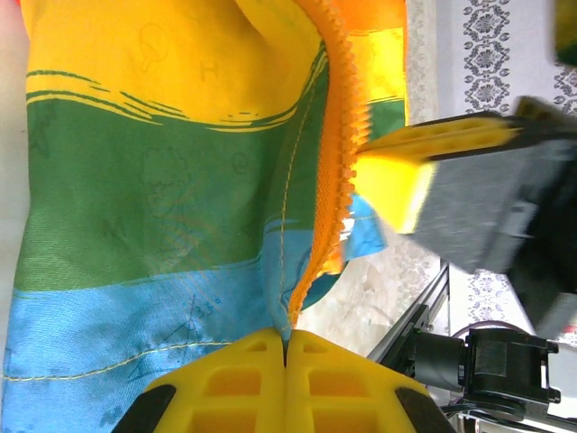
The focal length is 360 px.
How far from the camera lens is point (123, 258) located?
13.4cm

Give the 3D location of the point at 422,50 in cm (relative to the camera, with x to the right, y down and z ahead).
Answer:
(21.3, -25.8, 53.6)

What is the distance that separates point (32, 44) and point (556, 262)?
0.623ft

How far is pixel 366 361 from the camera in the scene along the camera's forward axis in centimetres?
7.4

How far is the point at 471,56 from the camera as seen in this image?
0.639 m

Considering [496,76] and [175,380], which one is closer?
[175,380]

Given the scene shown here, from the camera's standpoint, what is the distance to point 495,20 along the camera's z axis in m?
0.614

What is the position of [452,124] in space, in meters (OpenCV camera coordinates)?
(0.079, -0.044, 0.164)

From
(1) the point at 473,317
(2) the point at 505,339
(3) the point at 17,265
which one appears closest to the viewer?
(3) the point at 17,265

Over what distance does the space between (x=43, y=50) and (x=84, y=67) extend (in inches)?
0.50

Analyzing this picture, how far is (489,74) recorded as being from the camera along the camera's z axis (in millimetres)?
628

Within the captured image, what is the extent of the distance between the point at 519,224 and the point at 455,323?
2.216 feet

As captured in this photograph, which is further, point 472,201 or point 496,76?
point 496,76

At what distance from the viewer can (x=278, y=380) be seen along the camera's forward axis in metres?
0.066

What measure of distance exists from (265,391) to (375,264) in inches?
12.68

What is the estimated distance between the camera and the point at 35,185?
111 millimetres

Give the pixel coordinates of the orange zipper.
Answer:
(328, 180)

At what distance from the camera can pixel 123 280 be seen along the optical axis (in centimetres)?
13.3
